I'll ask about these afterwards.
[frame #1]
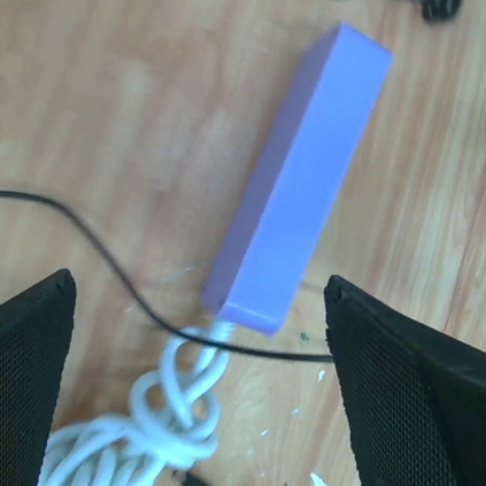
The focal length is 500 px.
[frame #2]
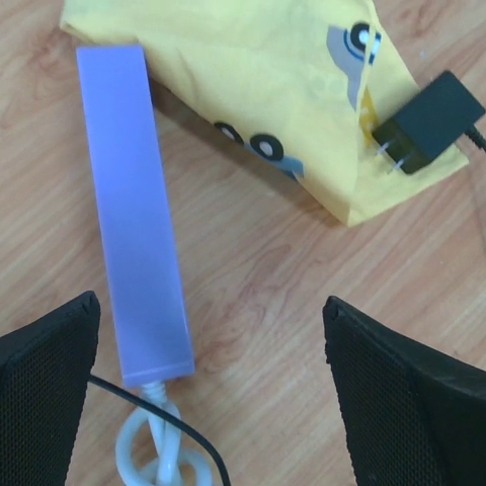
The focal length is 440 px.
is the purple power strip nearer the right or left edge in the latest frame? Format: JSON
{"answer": "left"}
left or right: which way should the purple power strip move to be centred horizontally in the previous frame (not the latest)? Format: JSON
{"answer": "left"}
